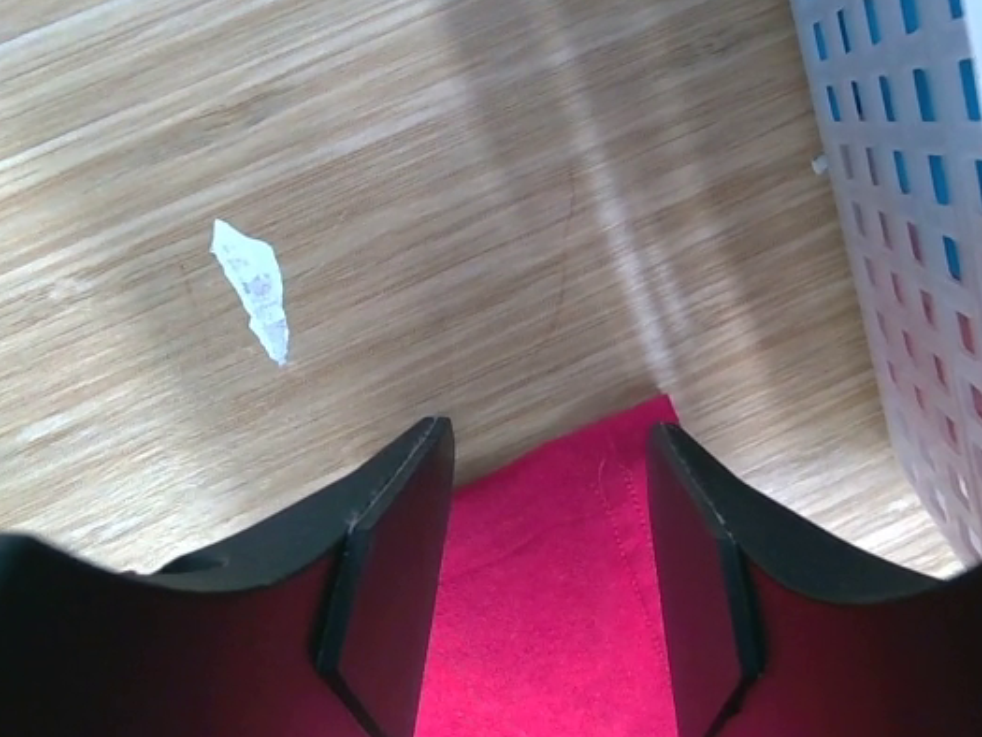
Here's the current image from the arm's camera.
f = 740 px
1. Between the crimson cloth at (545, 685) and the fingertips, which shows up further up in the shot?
The fingertips.
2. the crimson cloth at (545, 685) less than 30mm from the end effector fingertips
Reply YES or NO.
NO.
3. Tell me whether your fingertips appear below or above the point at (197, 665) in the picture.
Above.
